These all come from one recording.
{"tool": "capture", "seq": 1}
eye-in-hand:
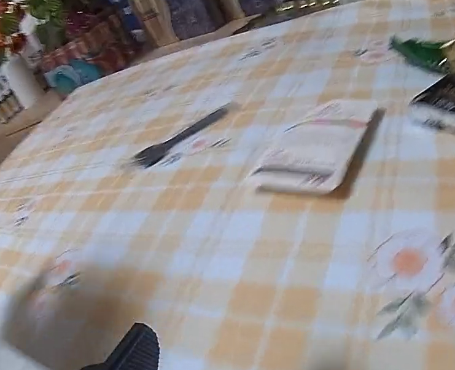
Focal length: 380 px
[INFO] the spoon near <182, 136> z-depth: 37.8 cm
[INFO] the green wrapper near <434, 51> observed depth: 28.5 cm
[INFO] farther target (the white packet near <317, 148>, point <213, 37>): Point <213, 37>
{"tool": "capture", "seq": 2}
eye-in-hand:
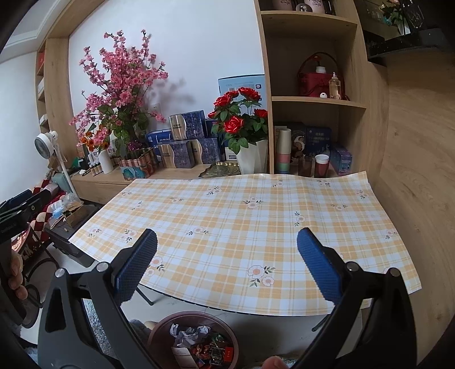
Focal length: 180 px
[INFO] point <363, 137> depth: 55.7 cm
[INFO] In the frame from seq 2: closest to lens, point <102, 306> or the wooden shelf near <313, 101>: Point <102, 306>
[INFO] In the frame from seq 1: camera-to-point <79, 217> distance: 34.7 cm
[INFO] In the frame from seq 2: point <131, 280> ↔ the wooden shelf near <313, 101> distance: 70.4 cm
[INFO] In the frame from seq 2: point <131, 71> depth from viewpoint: 82.5 cm
